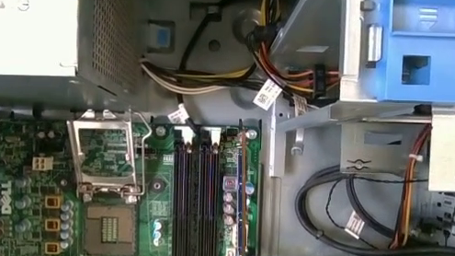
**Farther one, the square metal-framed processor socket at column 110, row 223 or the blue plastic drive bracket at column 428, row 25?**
The square metal-framed processor socket.

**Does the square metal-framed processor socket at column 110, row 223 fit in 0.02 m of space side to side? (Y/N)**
N.

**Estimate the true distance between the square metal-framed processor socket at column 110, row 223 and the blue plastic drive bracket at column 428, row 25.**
24.6 cm.

